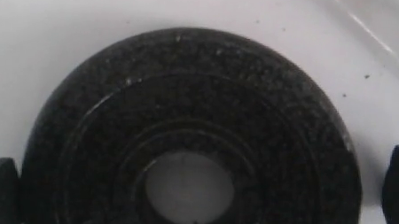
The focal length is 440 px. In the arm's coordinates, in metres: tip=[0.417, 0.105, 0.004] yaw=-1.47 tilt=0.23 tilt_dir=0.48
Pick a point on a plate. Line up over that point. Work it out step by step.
Plate: at (279, 114)
Going straight down, the gripper lands at: (212, 182)
Error right in the picture ≈ 0.017 m
Error up in the picture ≈ 0.022 m
Picture right, in the arm's axes = (cos(yaw), sin(yaw)) = (cos(-1.47), sin(-1.47)) = (0.101, -0.995)
Picture up, in the arm's axes = (-sin(yaw), cos(yaw)) = (0.995, 0.101)
Move = error right × picture right + error up × picture up = 0.017 × (0.101, -0.995) + 0.022 × (0.995, 0.101) = (0.024, -0.015) m
Target = tip + move = (0.417, 0.105) + (0.024, -0.015) = (0.441, 0.090) m
Distance to move = √(0.024² + (-0.015)²) = 0.028 m
Lined up before moving (within 0.02 m)? 0.028 ≥ 0.02, so no
